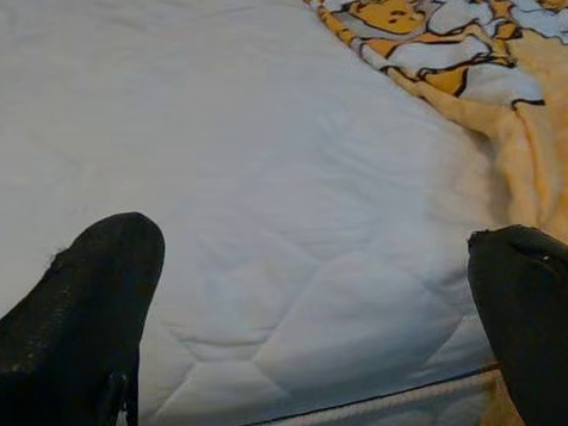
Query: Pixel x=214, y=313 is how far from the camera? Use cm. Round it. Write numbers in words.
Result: thirty-two centimetres
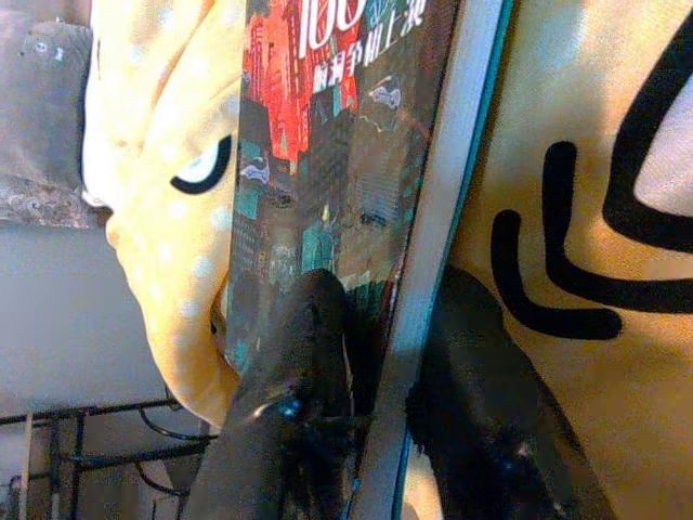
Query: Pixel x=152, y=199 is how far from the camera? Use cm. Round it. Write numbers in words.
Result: twenty-two centimetres
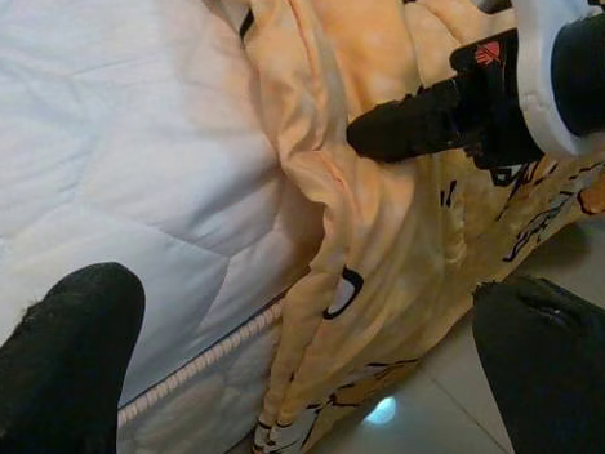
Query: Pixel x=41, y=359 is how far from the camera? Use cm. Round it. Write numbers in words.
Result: six centimetres
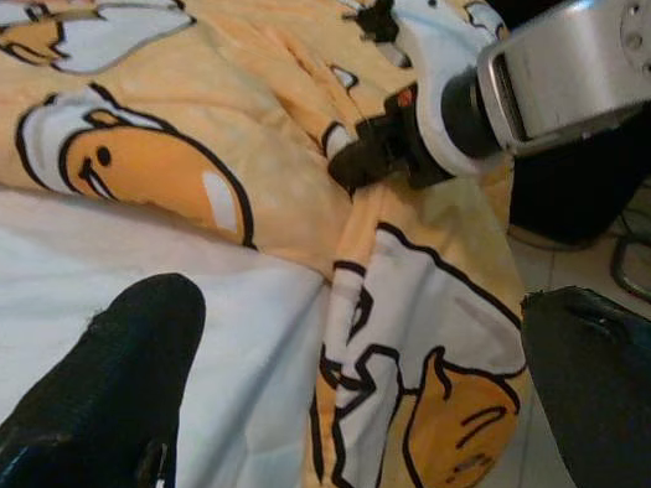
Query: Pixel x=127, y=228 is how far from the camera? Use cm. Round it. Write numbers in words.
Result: thirty-two centimetres
